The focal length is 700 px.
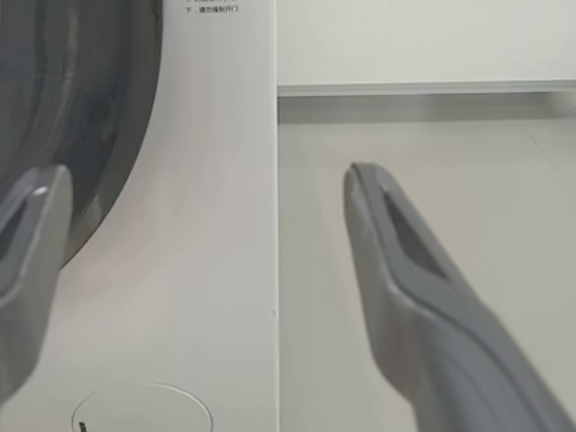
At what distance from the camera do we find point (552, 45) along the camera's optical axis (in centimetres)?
105.6

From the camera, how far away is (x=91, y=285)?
0.471 metres

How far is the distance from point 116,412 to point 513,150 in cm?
77.6

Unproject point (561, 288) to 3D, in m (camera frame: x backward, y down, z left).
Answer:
(-0.829, 0.081, -0.308)

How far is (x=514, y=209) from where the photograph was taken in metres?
0.966

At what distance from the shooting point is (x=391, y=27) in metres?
1.031

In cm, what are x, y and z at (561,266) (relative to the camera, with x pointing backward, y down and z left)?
(-86.5, 5.8, -32.1)

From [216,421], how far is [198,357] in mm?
71

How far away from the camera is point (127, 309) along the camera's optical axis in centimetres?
48.8

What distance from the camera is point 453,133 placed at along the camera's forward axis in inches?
45.17

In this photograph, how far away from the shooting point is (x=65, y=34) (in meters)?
0.356

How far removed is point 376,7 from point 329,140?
227 mm

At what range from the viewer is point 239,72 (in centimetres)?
40.2

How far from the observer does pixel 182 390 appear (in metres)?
0.539

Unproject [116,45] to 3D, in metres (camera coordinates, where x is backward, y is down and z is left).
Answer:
(-0.358, -0.090, 0.091)

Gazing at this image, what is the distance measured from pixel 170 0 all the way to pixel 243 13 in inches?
1.62
